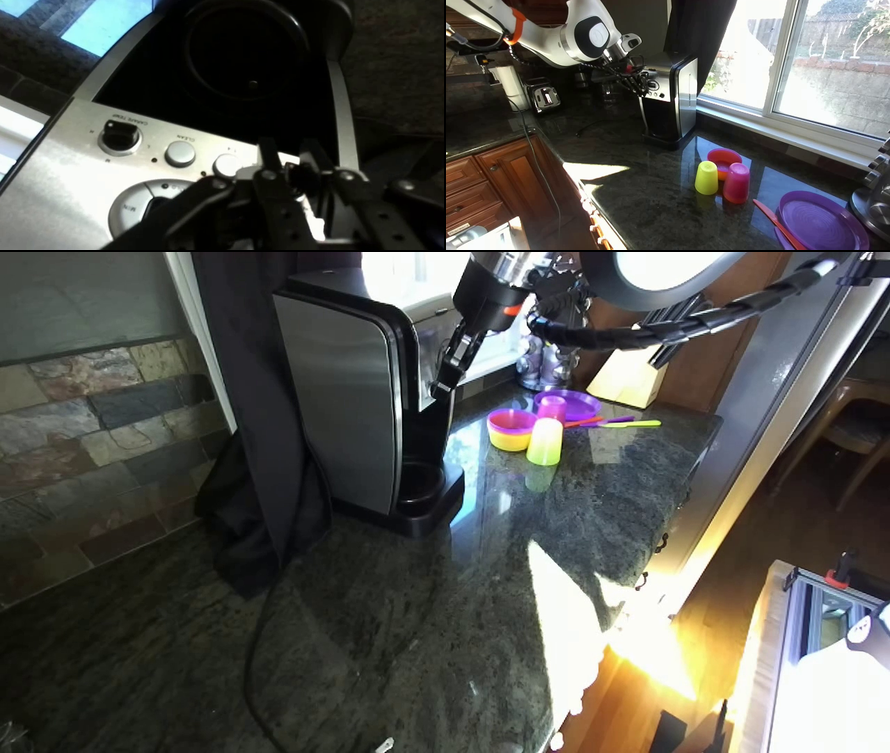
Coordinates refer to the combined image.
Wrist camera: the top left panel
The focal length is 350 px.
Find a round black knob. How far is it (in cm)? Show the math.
Location: (121, 137)
Edge pixels: (100, 134), (139, 143)
Size in the image = √((139 − 100)² + (143 − 134)²) = 40 px
Physical size ≈ 1.9 cm
Depth = focal length × physical size ÷ size in the image = 350 × 1.9 ÷ 40 = 16.6 cm
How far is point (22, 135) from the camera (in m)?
0.501
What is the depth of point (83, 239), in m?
0.134
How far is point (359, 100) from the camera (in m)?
0.431
